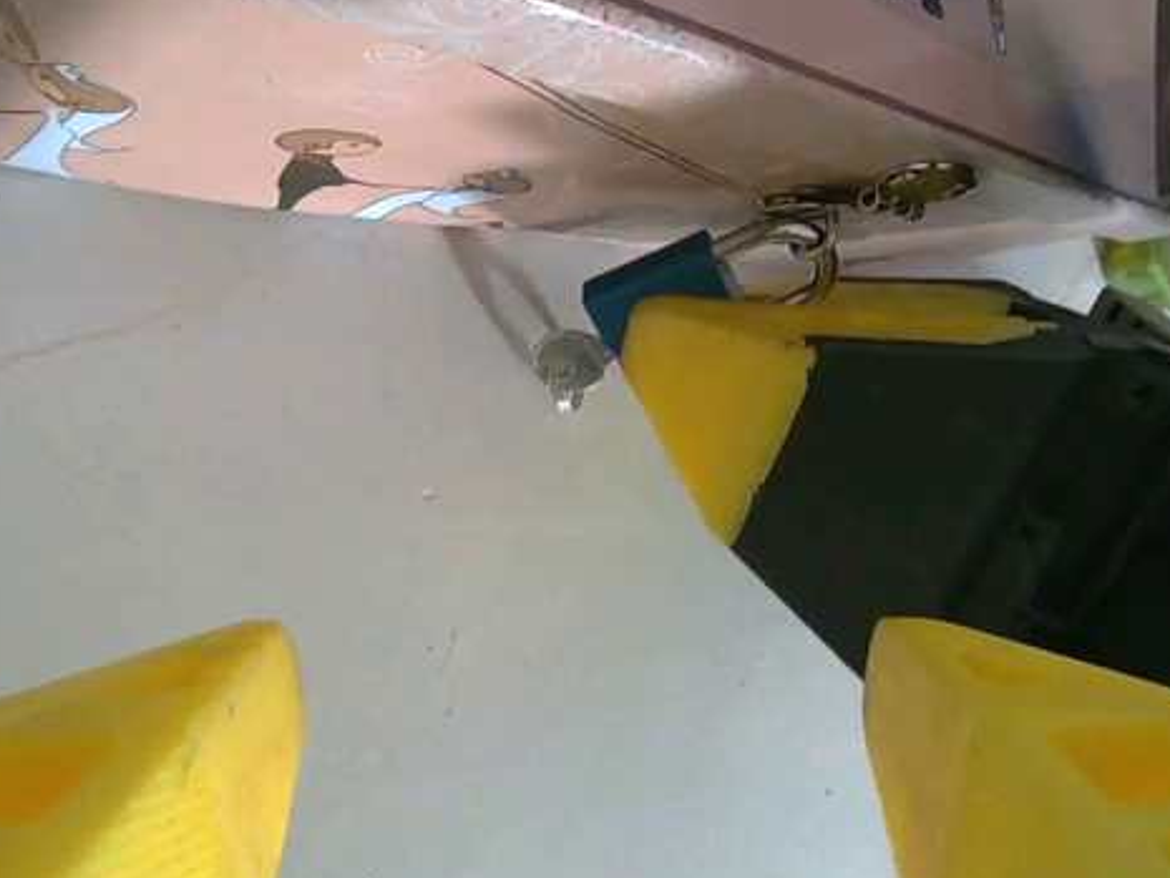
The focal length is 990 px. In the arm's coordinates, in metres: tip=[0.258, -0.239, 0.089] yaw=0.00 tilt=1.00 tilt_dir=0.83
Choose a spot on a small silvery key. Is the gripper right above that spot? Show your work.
Small silvery key: at (564, 368)
Where the gripper would land: (226, 624)
Gap right in the image: about 0.062 m
Gap up in the image: about 0.043 m
Image right, in the arm's axes = (cos(yaw), sin(yaw)) = (cos(0.00), sin(0.00)) = (1.000, 0.000)
Image up, in the arm's axes = (-sin(yaw), cos(yaw)) = (0.000, 1.000)
Move = gap right * image right + gap up * image up = 0.062 * (1.000, 0.000) + 0.043 * (0.000, 1.000) = (0.062, 0.043) m
New position = tip + move = (0.258, -0.239) + (0.062, 0.043) = (0.320, -0.196) m
Length of the move = sqrt(0.062^2 + 0.043^2) = 0.075 m
Lined up (within 0.02 m)? 0.075 >= 0.02, so no
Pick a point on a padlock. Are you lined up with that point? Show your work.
Padlock: at (655, 285)
Where the gripper would land: (226, 624)
Gap right in the image: about 0.058 m
Gap up in the image: about 0.054 m
Image right, in the arm's axes = (cos(yaw), sin(yaw)) = (cos(0.00), sin(0.00)) = (1.000, 0.000)
Image up, in the arm's axes = (-sin(yaw), cos(yaw)) = (0.000, 1.000)
Move = gap right * image right + gap up * image up = 0.058 * (1.000, 0.000) + 0.054 * (0.000, 1.000) = (0.058, 0.054) m
New position = tip + move = (0.258, -0.239) + (0.058, 0.054) = (0.316, -0.185) m
Length of the move = sqrt(0.058^2 + 0.054^2) = 0.079 m
Lined up (within 0.02 m)? 0.079 >= 0.02, so no
